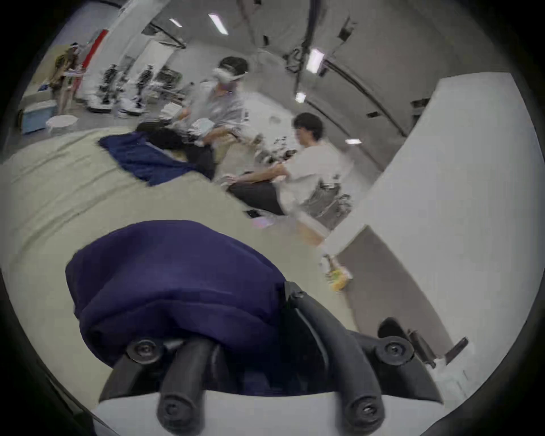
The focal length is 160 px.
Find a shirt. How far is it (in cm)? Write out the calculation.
Pixel: (318, 162)
Edges: (294, 155), (316, 187)
Size in pixels = sqrt((316 - 294)^2 + (187 - 155)^2) = 39 px
True size: about 27.6 cm
Distance = focal length * true size / size in pixels = 160 * 27.6 / 39 = 113.2 cm
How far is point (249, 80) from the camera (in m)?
6.288
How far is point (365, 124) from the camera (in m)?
6.949
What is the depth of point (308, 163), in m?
1.024
